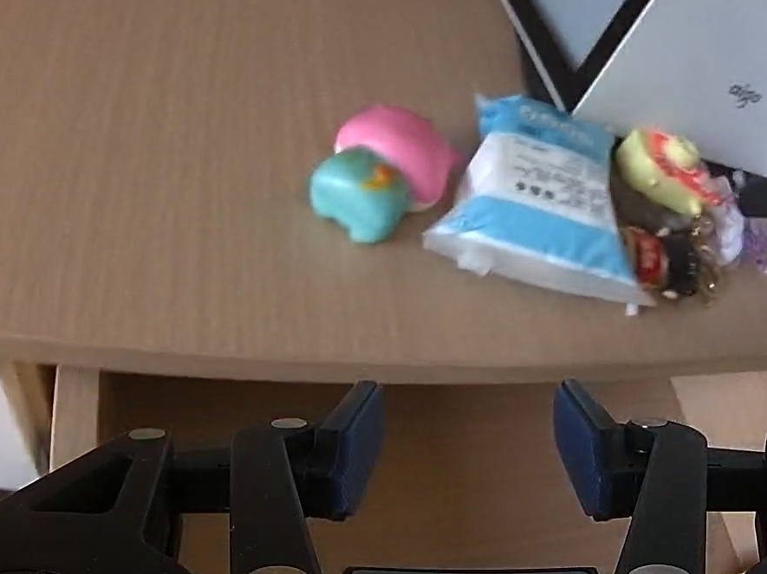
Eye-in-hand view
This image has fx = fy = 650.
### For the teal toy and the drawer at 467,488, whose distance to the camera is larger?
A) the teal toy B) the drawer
B) the drawer

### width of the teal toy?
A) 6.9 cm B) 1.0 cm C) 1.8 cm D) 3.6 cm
D) 3.6 cm

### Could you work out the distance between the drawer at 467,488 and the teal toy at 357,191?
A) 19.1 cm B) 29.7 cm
A) 19.1 cm

